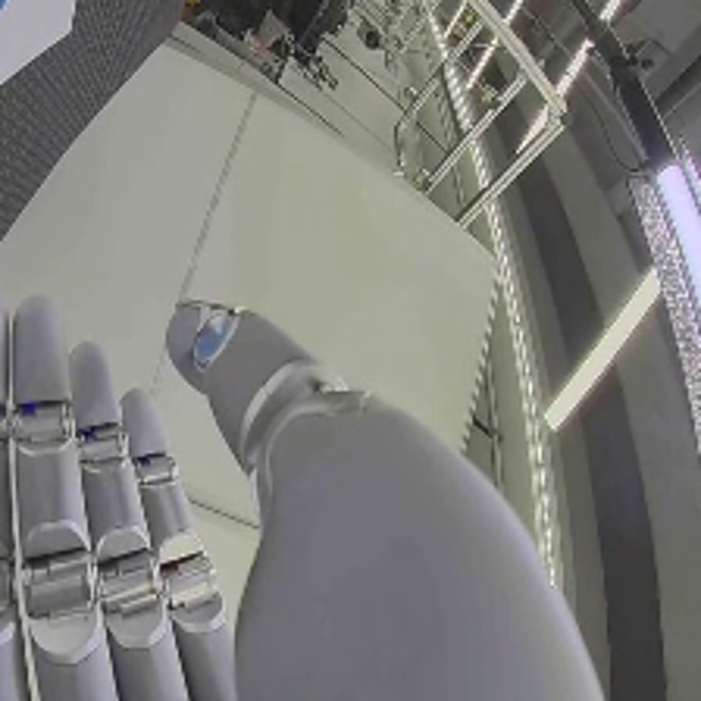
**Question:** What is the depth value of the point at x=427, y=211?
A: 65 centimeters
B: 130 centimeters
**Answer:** B

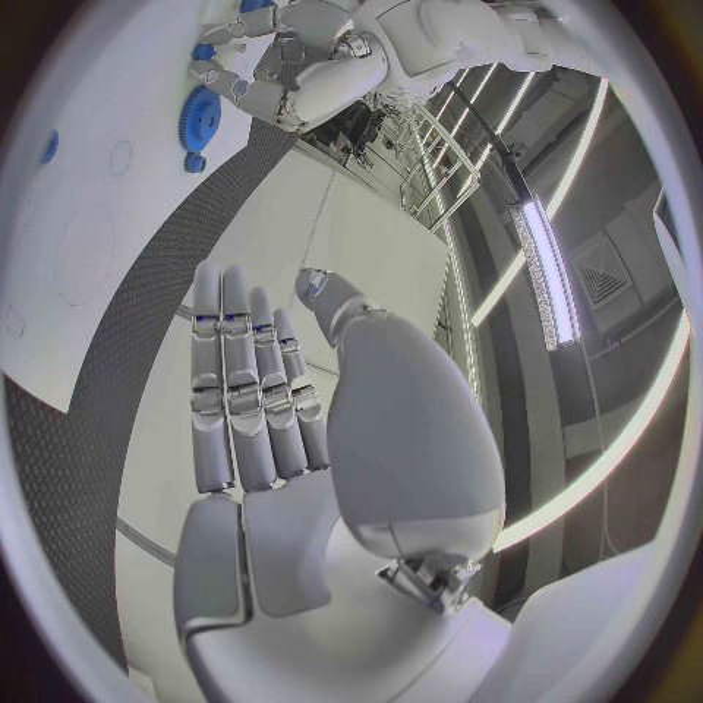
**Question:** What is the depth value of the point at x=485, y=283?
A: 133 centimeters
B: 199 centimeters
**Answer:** B

